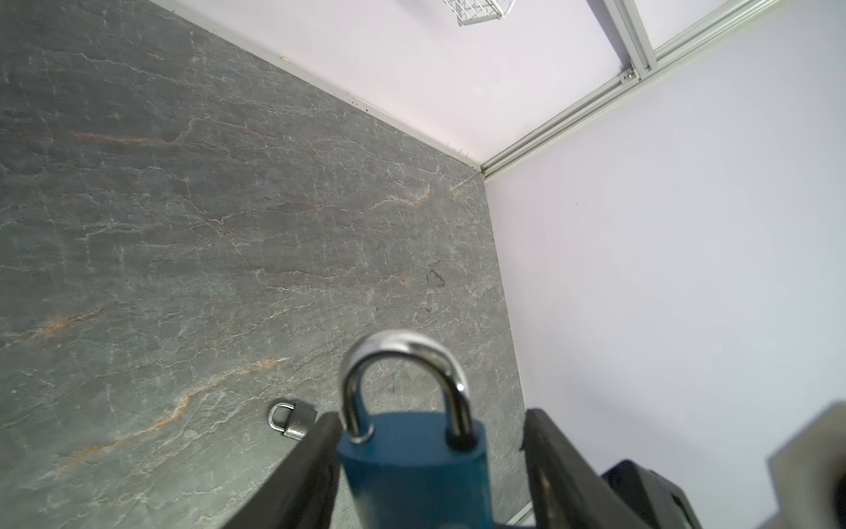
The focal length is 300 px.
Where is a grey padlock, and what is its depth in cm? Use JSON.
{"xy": [301, 417], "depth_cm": 33.8}
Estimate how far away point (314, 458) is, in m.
0.07
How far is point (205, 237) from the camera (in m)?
0.33
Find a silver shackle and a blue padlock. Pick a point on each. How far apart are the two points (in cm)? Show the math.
Silver shackle: at (386, 344), depth: about 7.8 cm
Blue padlock: at (415, 456), depth: about 8.1 cm
Offset in the image plane: about 3.0 cm
Depth offset = 8.1 - 7.8 = 0.3 cm
Total distance = sqrt(offset in the image plane^2 + depth offset^2) = sqrt(3.0^2 + 0.3^2) = 3.0 cm
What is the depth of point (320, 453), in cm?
7.8
